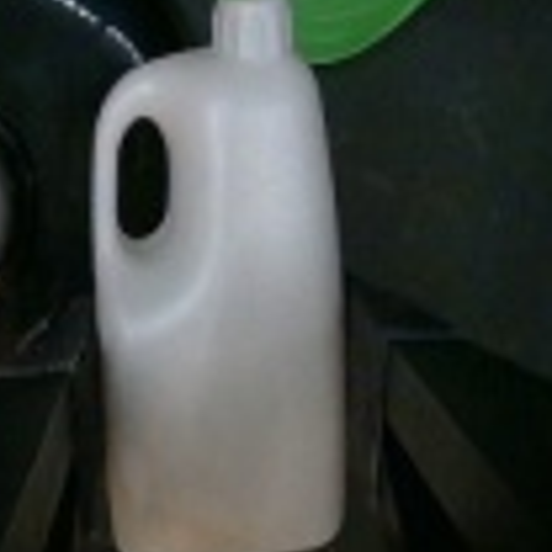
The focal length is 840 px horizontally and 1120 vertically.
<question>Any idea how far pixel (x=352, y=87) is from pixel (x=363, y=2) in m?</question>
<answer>0.016</answer>
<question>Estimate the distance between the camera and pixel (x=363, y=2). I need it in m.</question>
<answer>0.183</answer>
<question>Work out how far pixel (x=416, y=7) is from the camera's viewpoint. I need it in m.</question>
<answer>0.191</answer>
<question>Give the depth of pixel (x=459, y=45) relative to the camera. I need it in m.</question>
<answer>0.194</answer>
